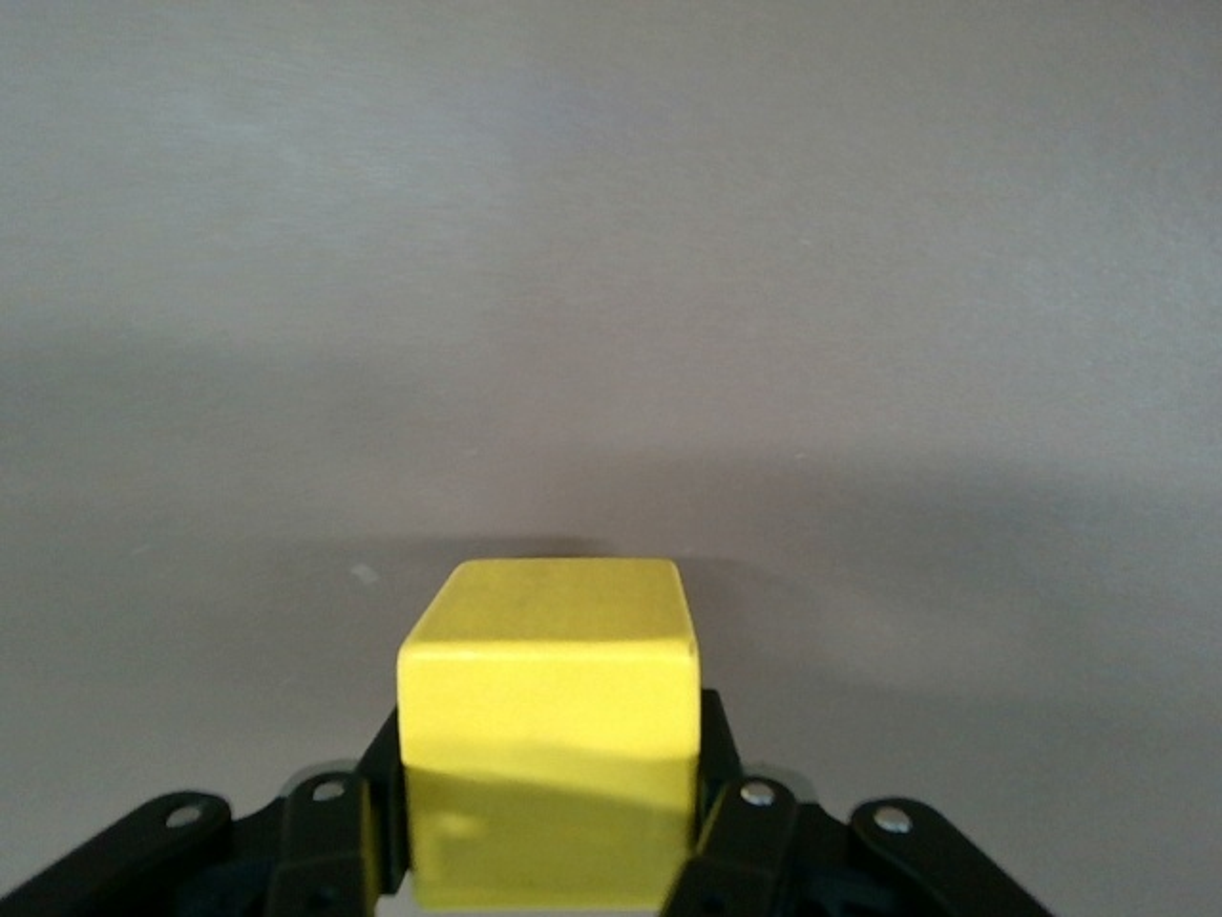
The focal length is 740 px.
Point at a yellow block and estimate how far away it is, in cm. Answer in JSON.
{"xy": [548, 673], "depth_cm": 12.2}
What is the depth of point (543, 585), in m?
0.156
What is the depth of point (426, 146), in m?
0.177
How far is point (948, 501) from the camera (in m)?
0.188
